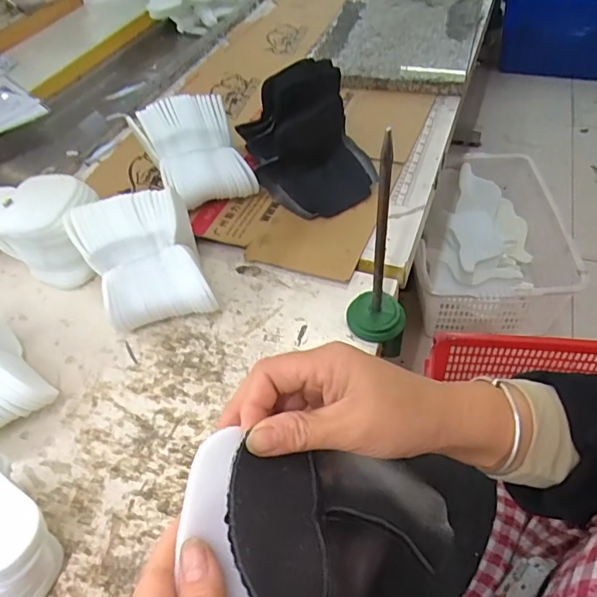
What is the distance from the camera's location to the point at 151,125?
2.109 ft

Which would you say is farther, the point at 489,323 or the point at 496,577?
the point at 489,323

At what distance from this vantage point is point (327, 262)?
59.1 cm

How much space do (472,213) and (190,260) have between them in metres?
1.168

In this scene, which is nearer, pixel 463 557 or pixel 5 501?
pixel 5 501

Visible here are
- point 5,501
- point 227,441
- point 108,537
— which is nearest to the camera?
point 227,441

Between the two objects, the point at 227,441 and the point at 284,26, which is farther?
the point at 284,26

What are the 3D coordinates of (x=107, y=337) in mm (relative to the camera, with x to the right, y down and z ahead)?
(-215, 44, 556)

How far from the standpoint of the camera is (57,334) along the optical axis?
0.569 m

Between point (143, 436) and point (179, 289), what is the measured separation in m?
0.154

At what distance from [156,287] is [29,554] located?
264mm

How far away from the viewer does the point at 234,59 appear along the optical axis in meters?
0.978

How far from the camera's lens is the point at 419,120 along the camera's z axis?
0.784m

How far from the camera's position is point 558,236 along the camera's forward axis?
59.20 inches

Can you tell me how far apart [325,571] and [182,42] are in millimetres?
1230

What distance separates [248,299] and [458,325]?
882 millimetres

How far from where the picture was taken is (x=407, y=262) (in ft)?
1.903

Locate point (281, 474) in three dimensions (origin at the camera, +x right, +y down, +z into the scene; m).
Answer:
(-0.010, 0.104, 0.291)

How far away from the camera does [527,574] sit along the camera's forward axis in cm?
37.9

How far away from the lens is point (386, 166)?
0.372 m

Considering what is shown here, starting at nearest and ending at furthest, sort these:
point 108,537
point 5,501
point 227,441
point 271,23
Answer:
point 227,441, point 5,501, point 108,537, point 271,23

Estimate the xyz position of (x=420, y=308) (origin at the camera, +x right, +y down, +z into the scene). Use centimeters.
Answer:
(33.8, 2.6, 133.0)

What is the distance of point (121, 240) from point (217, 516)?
1.127ft
